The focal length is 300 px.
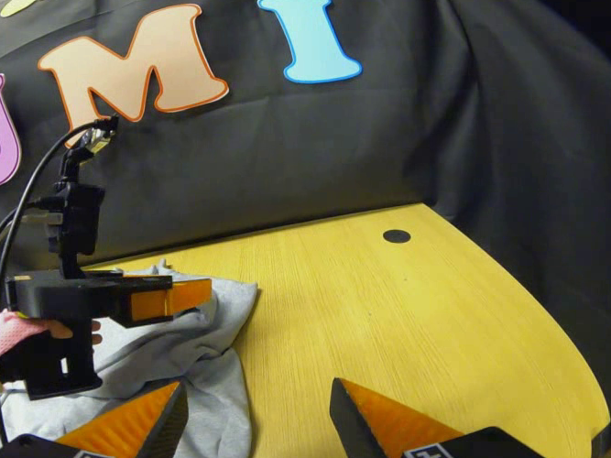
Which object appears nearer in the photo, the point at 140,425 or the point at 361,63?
the point at 140,425

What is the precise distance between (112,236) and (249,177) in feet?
1.14

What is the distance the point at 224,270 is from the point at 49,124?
21.61 inches

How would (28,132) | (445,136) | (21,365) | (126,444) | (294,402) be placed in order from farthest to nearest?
(445,136) > (28,132) > (294,402) > (21,365) > (126,444)

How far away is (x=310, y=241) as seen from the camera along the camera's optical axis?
56.4cm

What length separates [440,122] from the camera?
673 mm

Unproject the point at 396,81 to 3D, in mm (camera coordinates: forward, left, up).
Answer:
(603, -230, 401)

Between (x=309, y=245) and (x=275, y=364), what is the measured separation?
0.948 feet

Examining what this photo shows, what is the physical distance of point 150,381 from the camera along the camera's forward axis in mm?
256

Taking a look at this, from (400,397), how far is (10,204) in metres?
0.87

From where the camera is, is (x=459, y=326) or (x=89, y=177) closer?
(x=459, y=326)

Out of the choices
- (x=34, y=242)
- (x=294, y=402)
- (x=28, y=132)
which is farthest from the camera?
(x=34, y=242)

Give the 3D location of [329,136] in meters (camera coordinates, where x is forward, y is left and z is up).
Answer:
(0.609, -0.057, 0.225)

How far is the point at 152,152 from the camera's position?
535 millimetres

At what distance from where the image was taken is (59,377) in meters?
0.14

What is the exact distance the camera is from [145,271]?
51.6 centimetres

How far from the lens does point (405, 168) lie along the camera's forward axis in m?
0.68

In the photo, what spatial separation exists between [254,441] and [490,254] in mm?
915

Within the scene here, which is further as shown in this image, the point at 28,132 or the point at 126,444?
the point at 28,132

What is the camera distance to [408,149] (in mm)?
667

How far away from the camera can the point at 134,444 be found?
0.207 feet

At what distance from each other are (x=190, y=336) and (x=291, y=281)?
7.33 inches

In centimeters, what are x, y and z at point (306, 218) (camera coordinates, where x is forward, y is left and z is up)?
(65.0, -0.3, 2.6)
